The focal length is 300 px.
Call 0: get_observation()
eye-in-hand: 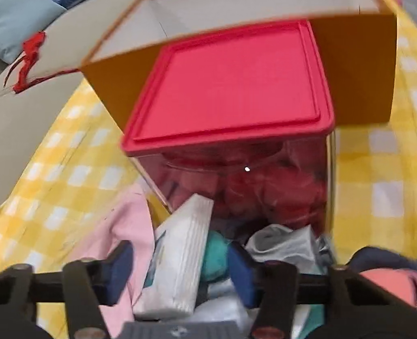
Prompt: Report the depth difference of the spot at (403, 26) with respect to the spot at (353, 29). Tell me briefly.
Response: It's 14.8 cm farther away.

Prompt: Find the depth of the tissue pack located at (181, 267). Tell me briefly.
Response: Somewhere near 15.5 cm.

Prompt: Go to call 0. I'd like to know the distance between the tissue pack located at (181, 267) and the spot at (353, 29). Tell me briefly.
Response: Best guess: 20.5 cm.

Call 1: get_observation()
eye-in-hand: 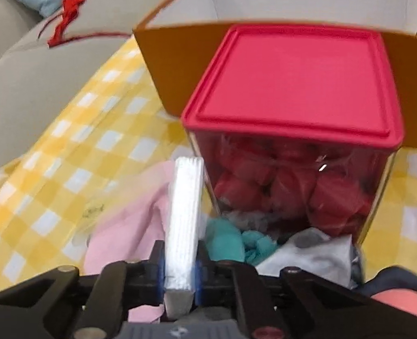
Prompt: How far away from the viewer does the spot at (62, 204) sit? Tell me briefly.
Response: Approximately 30.3 cm.

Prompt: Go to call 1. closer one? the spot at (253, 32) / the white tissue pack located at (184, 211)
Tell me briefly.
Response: The white tissue pack located at (184, 211) is the nearer one.

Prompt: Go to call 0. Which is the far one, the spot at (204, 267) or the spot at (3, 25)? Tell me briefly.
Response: Probably the spot at (3, 25).

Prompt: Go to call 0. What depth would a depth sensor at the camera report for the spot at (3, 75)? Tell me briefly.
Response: The spot at (3, 75) sits about 84.6 cm away.

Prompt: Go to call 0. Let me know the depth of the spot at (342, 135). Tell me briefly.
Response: It's roughly 26.6 cm from the lens.

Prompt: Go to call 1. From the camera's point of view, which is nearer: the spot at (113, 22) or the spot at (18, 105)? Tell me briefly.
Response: Pretty sure it's the spot at (18, 105).

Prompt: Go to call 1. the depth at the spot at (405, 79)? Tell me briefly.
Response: Looks like 20.1 cm.

